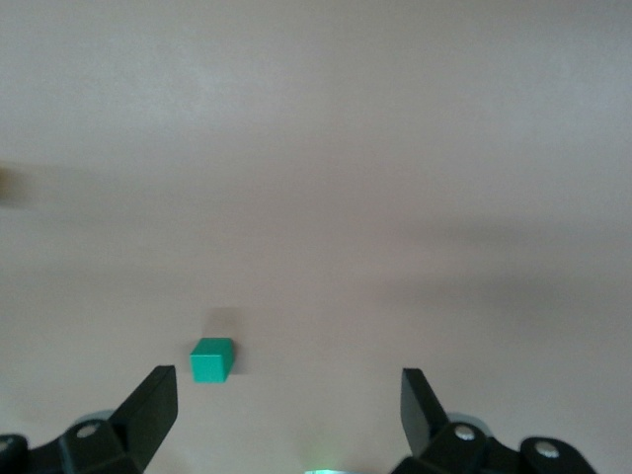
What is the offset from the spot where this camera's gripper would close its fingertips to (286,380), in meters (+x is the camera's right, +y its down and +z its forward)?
(-0.041, 0.172, 0.457)

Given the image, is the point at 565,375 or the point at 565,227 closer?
the point at 565,227

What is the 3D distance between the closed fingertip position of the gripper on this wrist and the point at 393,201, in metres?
0.406

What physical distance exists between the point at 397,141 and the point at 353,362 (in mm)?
344

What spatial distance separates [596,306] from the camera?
1.826 ft

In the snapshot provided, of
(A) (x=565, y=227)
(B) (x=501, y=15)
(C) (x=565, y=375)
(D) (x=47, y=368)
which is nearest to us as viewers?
(B) (x=501, y=15)

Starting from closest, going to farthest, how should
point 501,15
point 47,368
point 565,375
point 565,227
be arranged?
point 501,15 < point 565,227 < point 565,375 < point 47,368

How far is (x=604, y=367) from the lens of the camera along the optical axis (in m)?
0.581

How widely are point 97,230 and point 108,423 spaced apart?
1.781ft

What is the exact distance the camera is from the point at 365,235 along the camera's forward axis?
1.809 feet

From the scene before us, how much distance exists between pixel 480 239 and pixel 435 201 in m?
0.085

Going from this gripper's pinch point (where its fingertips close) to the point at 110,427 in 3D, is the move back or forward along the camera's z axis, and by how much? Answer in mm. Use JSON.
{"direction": "back", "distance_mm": 51}

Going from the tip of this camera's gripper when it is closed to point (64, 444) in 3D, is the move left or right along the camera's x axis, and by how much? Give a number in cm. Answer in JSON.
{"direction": "left", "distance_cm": 5.5}

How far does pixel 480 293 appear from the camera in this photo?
563 millimetres

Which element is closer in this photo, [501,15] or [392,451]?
[501,15]

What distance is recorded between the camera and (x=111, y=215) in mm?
567

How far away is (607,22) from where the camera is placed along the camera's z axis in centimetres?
46.6

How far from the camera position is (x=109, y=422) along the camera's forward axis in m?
0.111

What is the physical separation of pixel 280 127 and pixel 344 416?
1.537ft

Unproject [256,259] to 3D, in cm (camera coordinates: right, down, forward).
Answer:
(-9.3, 3.1, 57.0)

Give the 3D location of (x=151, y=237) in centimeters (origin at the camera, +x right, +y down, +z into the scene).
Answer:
(-25.1, -0.2, 57.2)

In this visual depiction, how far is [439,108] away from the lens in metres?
0.502

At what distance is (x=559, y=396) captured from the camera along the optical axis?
1.964ft

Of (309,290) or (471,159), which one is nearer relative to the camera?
(471,159)

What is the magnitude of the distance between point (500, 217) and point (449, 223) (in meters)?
0.070

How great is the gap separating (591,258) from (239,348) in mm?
540

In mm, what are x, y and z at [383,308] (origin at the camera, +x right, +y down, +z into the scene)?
(98, 106, 578)
